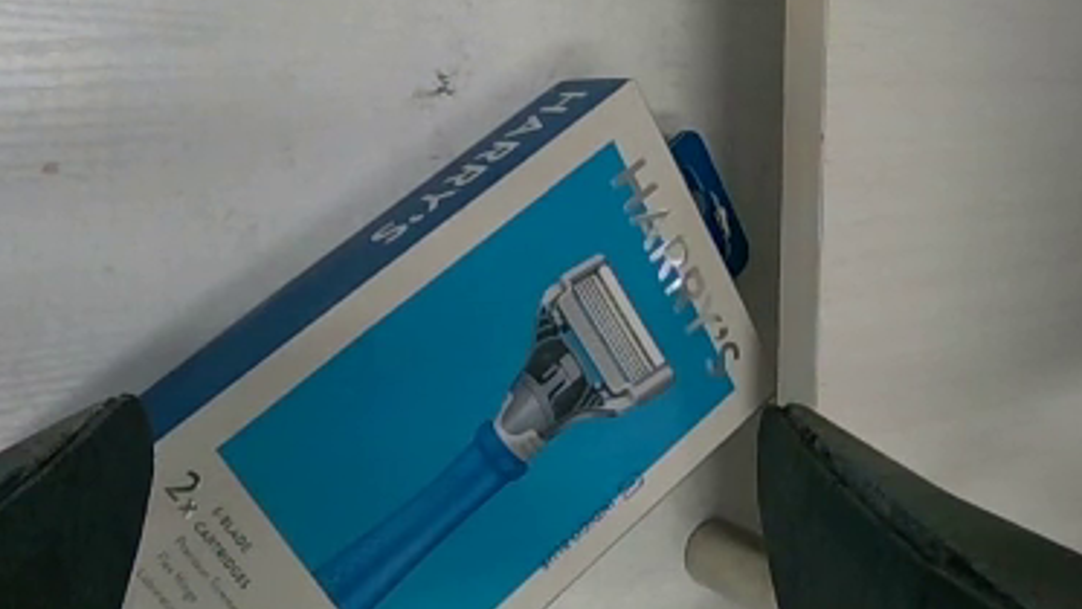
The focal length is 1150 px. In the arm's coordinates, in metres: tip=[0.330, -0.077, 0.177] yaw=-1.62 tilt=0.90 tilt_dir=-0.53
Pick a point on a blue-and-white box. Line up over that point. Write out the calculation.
Blue-and-white box: pixel (407, 450)
Where the gripper would land: (163, 290)
Error right in the image ≈ 0.054 m
Error up in the image ≈ -0.040 m
Image right, in the arm's axes = (cos(yaw), sin(yaw)) = (cos(-1.62), sin(-1.62)) = (-0.049, -0.999)
Image up, in the arm's axes = (-sin(yaw), cos(yaw)) = (0.999, -0.049)
Move = error right × image right + error up × image up = 0.054 × (-0.049, -0.999) + (-0.040) × (0.999, -0.049) = (-0.043, -0.052) m
Goal = tip + move = (0.330, -0.077) + (-0.043, -0.052) = (0.287, -0.129) m
Distance to move = √((-0.043)² + (-0.052)²) = 0.067 m
Lined up before the move (within 0.02 m)? 0.067 ≥ 0.02, so no
